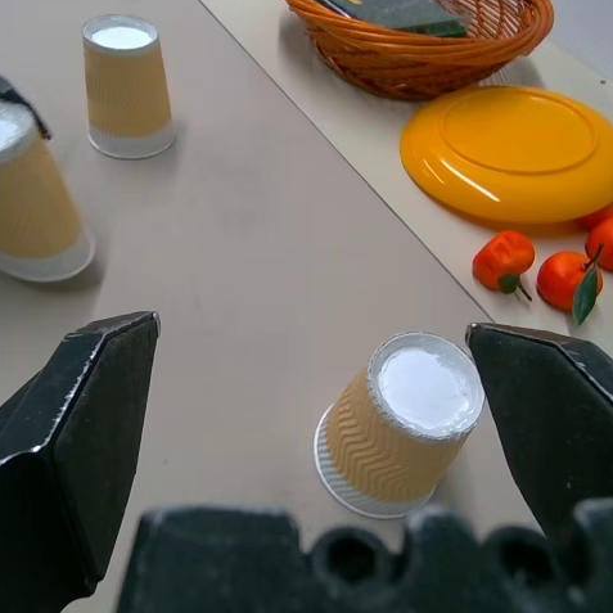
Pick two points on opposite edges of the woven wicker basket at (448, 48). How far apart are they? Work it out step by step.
Real span ≈ 21.2 cm
Edge pixels: (316, 48), (533, 48)
Apparent span = 533 − 316 = 217 px
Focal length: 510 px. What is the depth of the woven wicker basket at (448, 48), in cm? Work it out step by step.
Depth = focal length × real span / apparent span = 510 × 21.2 / 217 = 49.8 cm
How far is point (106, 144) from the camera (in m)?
0.404
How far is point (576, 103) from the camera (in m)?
0.460
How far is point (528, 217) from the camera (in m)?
0.391
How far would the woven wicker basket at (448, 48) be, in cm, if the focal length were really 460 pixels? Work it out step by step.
Depth = focal length × real span / apparent span = 460 × 21.2 / 217 = 44.9 cm
